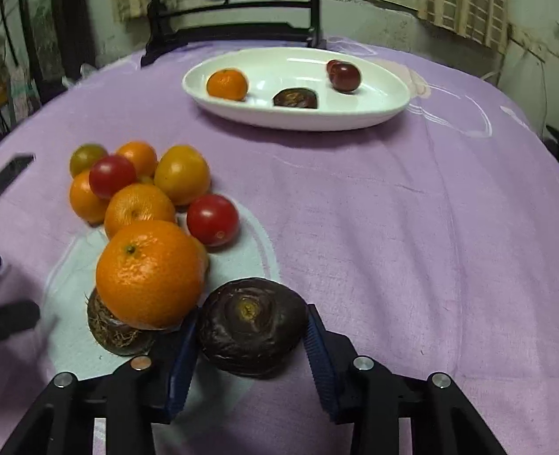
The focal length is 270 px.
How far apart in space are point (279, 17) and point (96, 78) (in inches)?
31.76

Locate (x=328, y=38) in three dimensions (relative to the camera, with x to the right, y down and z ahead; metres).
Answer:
(0.117, -0.417, 0.489)

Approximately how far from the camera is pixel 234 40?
0.441 meters

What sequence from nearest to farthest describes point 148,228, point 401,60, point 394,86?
point 148,228
point 394,86
point 401,60

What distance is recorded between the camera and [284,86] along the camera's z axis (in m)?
0.301

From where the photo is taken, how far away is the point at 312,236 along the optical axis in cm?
15.8

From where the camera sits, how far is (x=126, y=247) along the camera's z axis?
85 mm

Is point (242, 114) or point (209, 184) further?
point (242, 114)

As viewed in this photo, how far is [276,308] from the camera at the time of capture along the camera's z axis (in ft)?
0.336

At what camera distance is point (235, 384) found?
4.14 inches

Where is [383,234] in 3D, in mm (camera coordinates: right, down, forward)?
(65, 3, 161)

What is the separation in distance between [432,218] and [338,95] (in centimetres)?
19.0

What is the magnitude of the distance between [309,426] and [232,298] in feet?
0.216

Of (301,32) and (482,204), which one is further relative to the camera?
(301,32)

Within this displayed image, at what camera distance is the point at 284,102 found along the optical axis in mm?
222

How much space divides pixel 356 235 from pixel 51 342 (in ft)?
0.637

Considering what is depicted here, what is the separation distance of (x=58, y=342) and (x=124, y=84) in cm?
41.8

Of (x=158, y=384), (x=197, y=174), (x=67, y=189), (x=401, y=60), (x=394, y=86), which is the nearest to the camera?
(x=158, y=384)

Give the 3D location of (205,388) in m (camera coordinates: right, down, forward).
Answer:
(-0.032, 0.071, 0.103)

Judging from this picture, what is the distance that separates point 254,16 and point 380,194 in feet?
3.650

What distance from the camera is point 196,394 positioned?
10.1 cm

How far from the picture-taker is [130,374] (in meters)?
0.061

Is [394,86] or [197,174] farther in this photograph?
[394,86]
